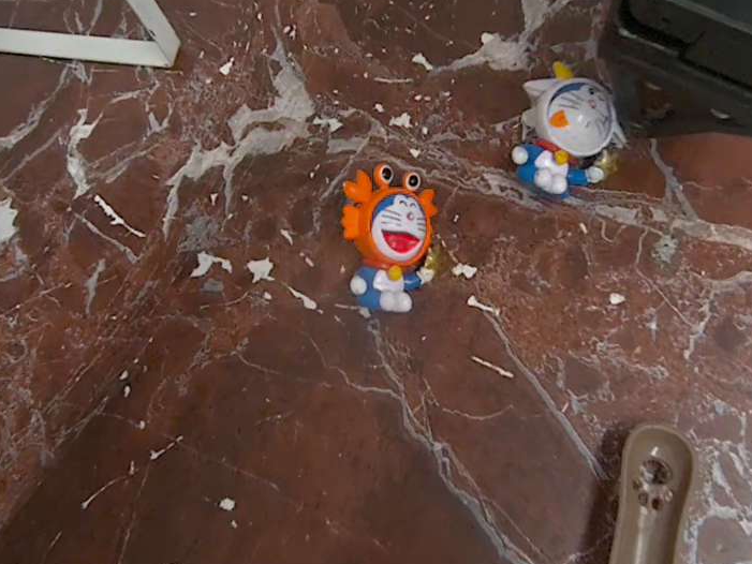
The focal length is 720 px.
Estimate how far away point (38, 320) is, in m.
0.301
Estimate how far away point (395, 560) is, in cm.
24.3
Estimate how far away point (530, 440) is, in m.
0.249
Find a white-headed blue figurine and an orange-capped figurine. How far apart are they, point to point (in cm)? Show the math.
White-headed blue figurine: pixel (569, 119), depth ≈ 28.5 cm
Orange-capped figurine: pixel (389, 208), depth ≈ 25.9 cm
Difference in the image plane ≈ 7.9 cm
Depth difference = 28.5 - 25.9 = 2.6 cm
Distance = sqrt(difference in the image plane^2 + depth difference^2) = sqrt(7.9^2 + 2.6^2) = 8.3 cm
